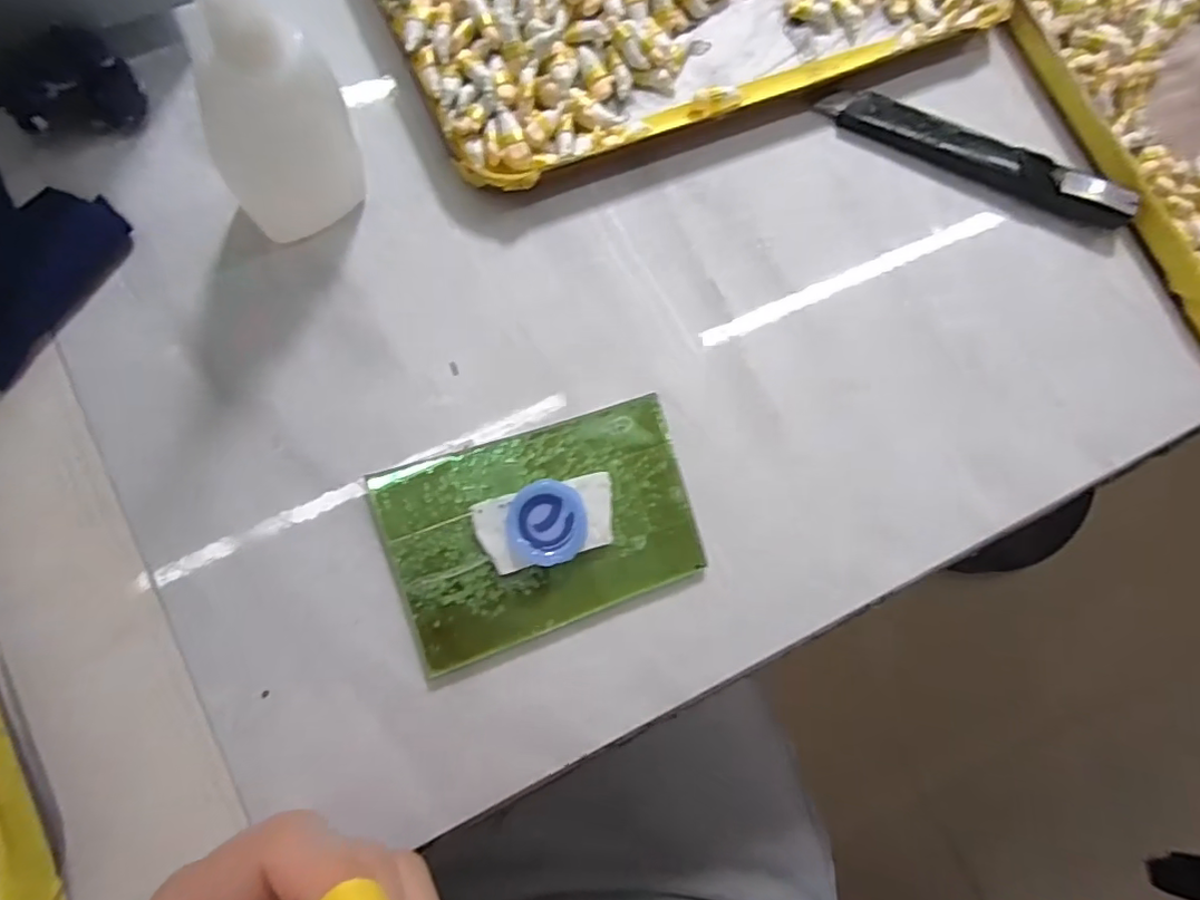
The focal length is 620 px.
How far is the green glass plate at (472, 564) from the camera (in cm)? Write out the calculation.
Endpoints: (391, 577), (684, 481)
Physical size ≈ 10.5 cm
Size in pixels = √((684 − 391)² + (577 − 481)²) = 308 px
Depth = focal length × physical size / size in pixels = 620 × 10.5 / 308 = 21.1 cm
